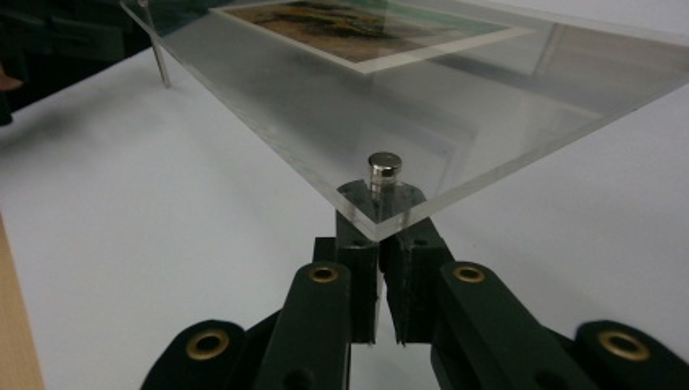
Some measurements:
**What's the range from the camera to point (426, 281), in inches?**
~3.0 in

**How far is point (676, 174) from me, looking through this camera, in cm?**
~15.2 cm

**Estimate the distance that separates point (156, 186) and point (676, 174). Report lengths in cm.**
~27.2 cm

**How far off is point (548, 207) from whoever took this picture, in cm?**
~15.4 cm

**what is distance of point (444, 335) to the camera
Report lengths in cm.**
~7.1 cm

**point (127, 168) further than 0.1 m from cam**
yes

